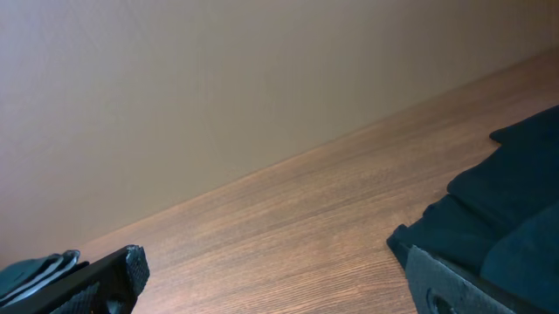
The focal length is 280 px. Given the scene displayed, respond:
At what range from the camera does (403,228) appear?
0.975 ft

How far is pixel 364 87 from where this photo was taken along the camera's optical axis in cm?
56.7

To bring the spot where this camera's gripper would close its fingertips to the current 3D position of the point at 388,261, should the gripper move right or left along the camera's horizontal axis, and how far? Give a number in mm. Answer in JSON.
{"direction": "right", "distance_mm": 119}

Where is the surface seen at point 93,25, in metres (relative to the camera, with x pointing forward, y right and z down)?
(0.521, -0.342, -0.243)

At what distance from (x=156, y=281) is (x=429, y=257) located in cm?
47.9

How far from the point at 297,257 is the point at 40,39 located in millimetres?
615

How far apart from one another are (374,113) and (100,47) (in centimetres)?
55.7

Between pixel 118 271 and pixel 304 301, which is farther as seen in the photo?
pixel 304 301

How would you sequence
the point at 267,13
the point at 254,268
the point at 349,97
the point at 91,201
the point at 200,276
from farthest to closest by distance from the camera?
the point at 91,201 > the point at 349,97 > the point at 267,13 > the point at 200,276 > the point at 254,268

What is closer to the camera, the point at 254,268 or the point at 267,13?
the point at 254,268

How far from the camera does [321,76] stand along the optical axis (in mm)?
559

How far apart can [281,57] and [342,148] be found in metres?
0.215

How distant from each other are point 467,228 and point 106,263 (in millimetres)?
295

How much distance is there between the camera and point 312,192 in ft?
1.575

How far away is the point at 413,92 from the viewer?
57.0cm

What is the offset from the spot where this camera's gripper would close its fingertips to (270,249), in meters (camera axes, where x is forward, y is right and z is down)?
(0.309, -0.009, 0.098)

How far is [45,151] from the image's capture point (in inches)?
25.29

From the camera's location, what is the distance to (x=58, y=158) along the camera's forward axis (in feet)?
2.133

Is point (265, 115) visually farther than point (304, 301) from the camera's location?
Yes

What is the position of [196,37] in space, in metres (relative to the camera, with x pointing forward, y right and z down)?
(0.529, -0.150, -0.223)

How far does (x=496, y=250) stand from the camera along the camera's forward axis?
0.231 m

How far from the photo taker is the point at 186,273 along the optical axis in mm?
441

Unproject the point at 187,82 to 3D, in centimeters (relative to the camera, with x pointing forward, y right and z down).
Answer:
(56.8, -18.0, -14.8)

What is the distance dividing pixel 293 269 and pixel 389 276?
0.385 ft

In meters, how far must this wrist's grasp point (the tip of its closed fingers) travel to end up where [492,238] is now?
0.245

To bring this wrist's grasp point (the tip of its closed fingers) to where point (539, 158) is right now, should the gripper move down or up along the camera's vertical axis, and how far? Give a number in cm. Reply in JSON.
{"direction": "up", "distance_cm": 3.2}

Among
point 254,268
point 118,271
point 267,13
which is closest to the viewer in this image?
point 118,271
